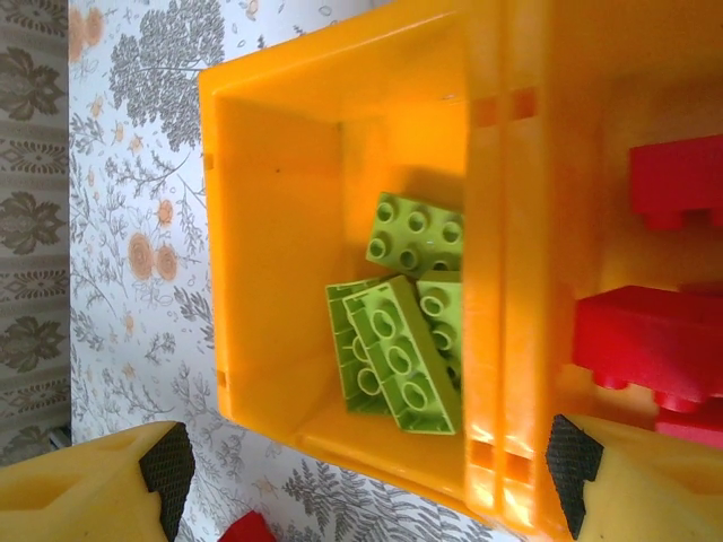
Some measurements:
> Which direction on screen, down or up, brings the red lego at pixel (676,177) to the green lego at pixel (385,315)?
Down.
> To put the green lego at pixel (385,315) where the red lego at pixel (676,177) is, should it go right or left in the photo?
Right.
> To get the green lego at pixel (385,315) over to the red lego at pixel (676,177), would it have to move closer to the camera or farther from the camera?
Closer.
